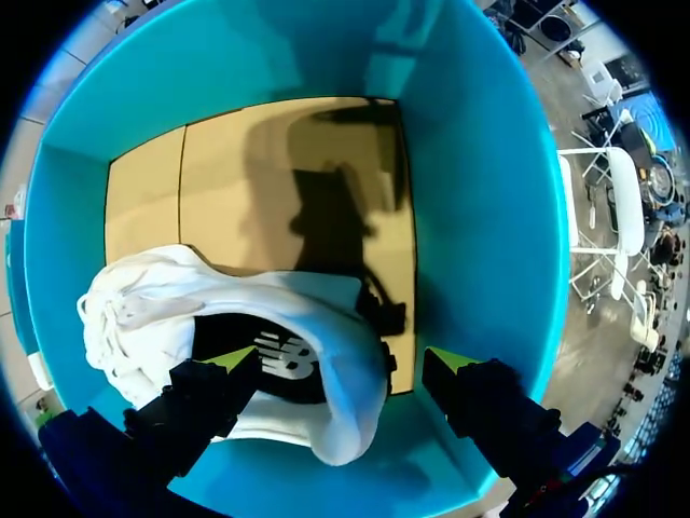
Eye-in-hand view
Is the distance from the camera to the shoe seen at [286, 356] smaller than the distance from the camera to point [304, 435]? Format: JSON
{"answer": false}
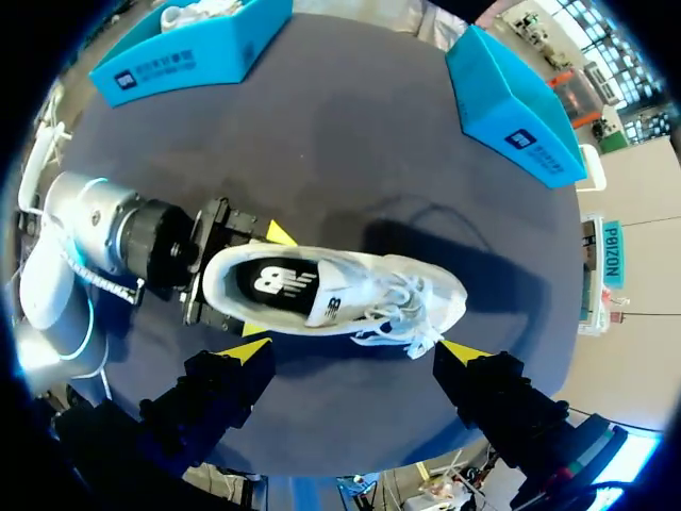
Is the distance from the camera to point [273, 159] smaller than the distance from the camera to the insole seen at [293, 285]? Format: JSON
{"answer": false}
